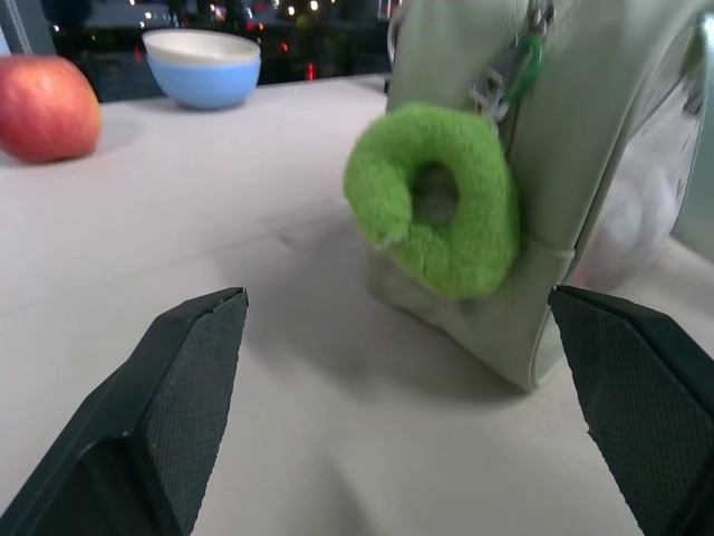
The distance from the camera to the spot at <215, 106> is 537 millimetres.
The depth of the spot at <166, 64> minus the depth of the spot at <312, 362> comes out to 285 millimetres.
The distance separating the spot at <497, 179> and the spot at <582, 94> is roughly 35 millimetres.
The depth of the spot at <582, 94> is 131 millimetres.
The depth at the spot at <632, 296> is 255 millimetres.
In this image, the depth of the spot at <497, 179> is roughly 136 millimetres.
Looking through the camera, the spot at <451, 40> is about 147 millimetres away.
